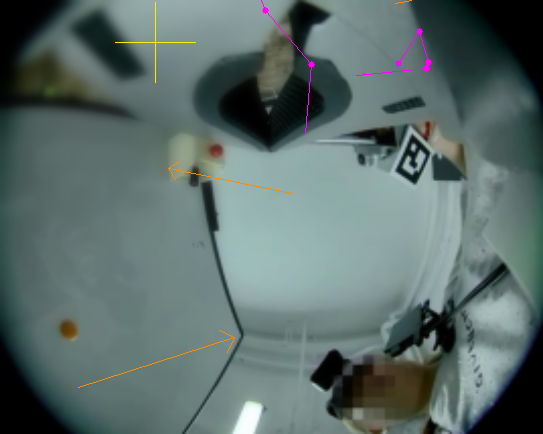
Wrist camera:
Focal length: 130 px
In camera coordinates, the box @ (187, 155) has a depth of 24.3 centimeters.
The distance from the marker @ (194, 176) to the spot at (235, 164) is 146.8 centimeters.
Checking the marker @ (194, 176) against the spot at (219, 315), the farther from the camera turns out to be the spot at (219, 315).
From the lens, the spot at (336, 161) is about 129.7 centimeters away.
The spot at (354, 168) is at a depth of 126.4 centimeters.
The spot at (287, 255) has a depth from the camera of 160.0 centimeters.
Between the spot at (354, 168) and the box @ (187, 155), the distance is 156.9 centimeters.
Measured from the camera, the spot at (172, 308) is 24.2 centimeters away.
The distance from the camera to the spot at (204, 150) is 25.6 centimeters.
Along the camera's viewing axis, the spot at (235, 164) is 154.8 centimeters out.
